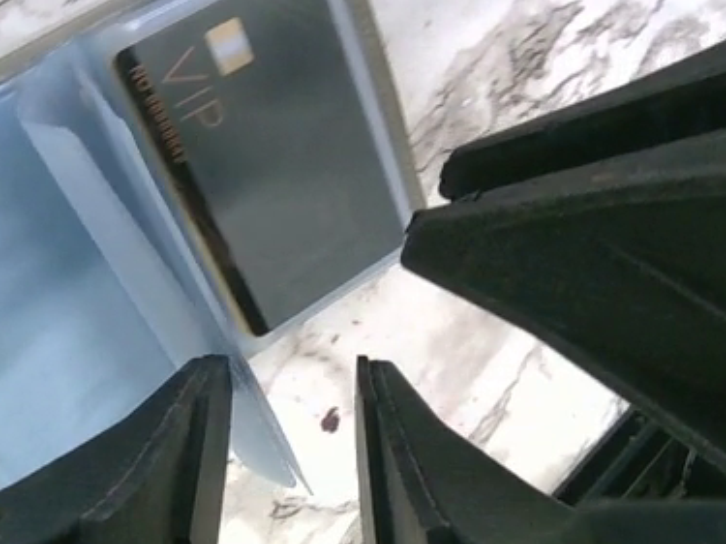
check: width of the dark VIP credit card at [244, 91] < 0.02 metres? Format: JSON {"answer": false}
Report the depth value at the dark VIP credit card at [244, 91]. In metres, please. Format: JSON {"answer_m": 0.18}
